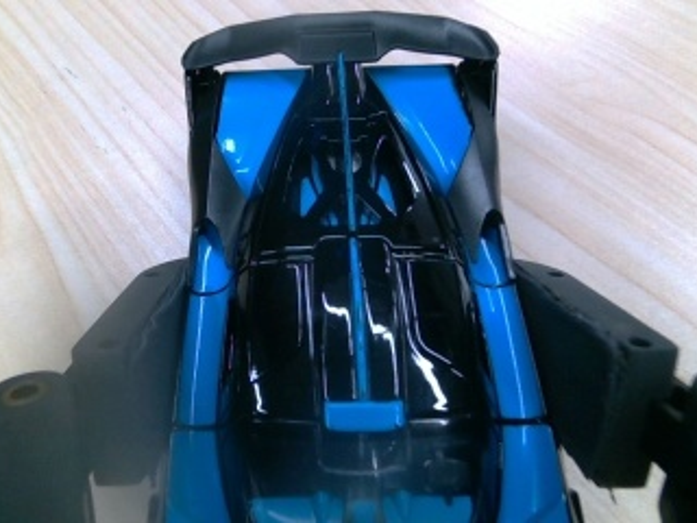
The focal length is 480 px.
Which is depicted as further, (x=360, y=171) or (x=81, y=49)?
(x=81, y=49)

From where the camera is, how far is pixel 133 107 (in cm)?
14.7

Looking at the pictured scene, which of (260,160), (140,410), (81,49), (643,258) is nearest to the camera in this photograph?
(140,410)

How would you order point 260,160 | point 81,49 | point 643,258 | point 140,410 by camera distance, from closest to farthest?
point 140,410 → point 260,160 → point 643,258 → point 81,49

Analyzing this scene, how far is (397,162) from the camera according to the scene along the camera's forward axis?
87 millimetres

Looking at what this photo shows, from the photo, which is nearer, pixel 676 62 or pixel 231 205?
pixel 231 205

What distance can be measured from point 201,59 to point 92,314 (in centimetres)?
7.0

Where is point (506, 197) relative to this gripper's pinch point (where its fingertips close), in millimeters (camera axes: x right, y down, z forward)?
(46, -25, 26)

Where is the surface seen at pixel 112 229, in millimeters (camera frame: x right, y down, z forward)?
(-66, -9, 127)

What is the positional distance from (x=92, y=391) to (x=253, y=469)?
0.091ft

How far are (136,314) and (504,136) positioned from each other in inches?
4.79

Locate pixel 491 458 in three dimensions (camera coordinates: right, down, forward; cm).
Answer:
(2.1, 3.0, 7.4)

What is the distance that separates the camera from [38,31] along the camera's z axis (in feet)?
0.536

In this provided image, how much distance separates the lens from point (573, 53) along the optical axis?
0.168 m

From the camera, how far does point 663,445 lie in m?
0.065

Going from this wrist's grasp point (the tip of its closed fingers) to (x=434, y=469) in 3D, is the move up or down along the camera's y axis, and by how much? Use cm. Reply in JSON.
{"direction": "down", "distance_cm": 2.5}

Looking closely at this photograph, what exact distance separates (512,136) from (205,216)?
105 mm

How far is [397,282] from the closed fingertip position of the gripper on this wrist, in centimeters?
3.5

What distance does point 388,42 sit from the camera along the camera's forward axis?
0.089 meters

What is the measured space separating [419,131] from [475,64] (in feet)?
0.062

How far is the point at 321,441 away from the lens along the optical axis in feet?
0.238

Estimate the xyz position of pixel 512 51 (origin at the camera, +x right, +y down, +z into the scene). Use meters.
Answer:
(0.056, -0.072, 0.167)

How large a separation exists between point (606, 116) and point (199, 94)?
0.128 m

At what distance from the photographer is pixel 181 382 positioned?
2.90 inches

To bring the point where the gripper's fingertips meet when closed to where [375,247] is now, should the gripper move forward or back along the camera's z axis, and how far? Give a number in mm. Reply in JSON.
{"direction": "back", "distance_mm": 32}

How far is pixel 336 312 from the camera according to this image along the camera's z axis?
0.253ft
